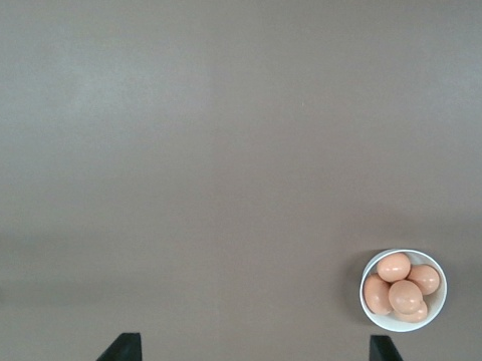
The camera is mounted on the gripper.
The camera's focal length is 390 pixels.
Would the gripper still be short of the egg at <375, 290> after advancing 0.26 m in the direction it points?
yep
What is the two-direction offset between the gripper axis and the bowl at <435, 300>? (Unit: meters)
The gripper should go 0.220 m right and 0.117 m down.
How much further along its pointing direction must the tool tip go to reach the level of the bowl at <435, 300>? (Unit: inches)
13.9 in or so.
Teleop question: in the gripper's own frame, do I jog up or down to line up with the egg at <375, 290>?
In the gripper's frame, pointing straight at the egg at <375, 290> requires the gripper to move down.
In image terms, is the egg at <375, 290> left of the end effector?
nope
